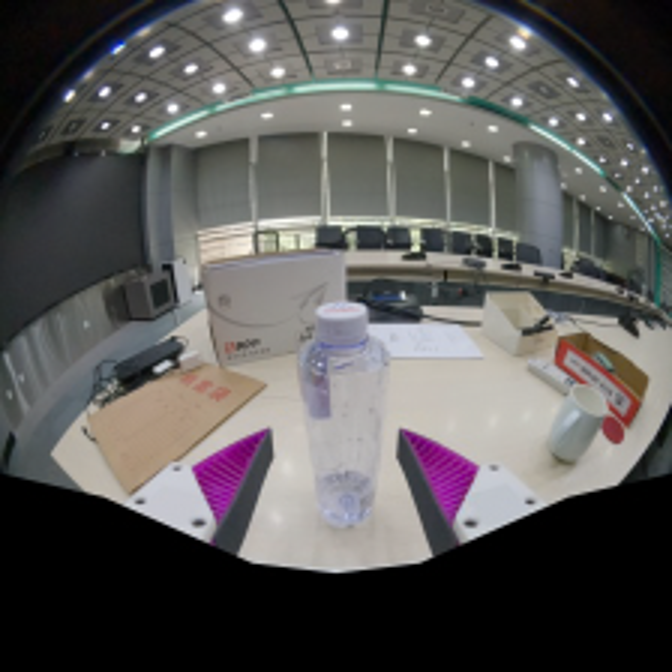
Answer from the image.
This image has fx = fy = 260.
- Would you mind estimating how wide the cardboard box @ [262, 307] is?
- It measures about 29.3cm.
